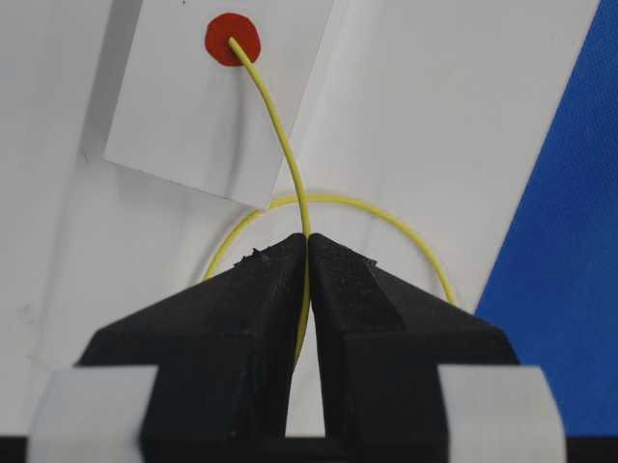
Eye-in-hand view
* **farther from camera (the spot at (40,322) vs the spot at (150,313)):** spot at (40,322)
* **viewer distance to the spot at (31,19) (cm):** 20
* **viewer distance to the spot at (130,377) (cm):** 7
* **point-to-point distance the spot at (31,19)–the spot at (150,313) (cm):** 15
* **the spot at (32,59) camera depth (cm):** 20
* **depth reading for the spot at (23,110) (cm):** 21
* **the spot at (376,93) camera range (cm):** 21
